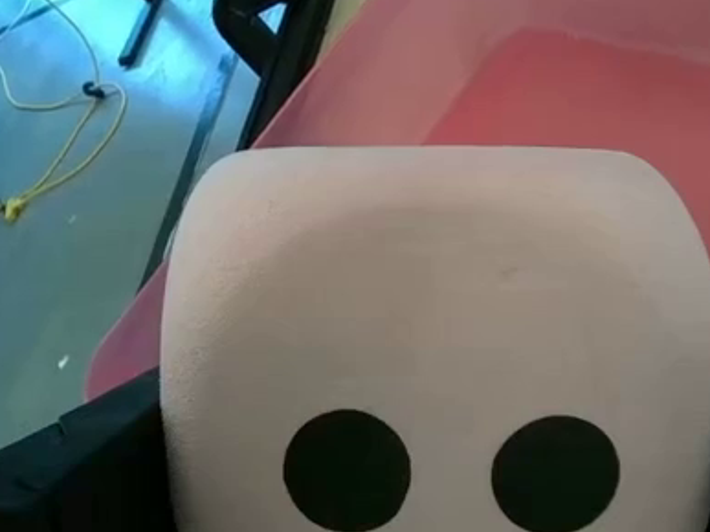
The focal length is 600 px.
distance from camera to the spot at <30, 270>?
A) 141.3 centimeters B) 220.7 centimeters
B
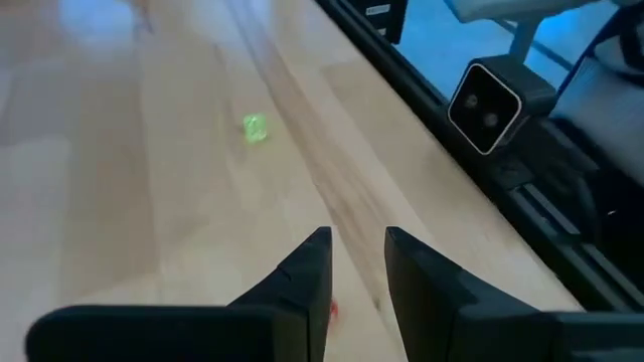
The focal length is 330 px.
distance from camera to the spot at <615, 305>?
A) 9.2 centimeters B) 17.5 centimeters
B
